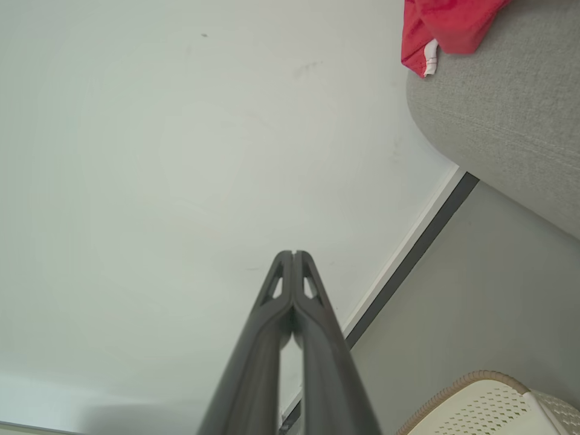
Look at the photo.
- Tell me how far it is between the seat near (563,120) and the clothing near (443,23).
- 125 mm.
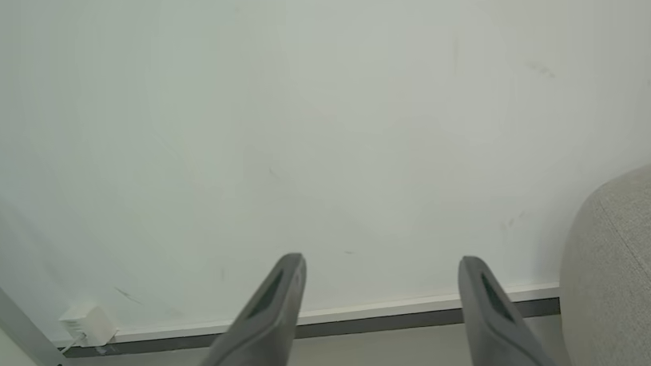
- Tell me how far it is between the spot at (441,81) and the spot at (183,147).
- 429 mm.
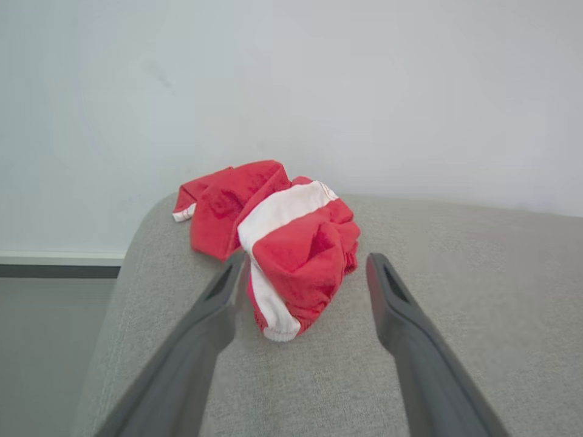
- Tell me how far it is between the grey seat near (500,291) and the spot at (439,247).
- 76 mm.
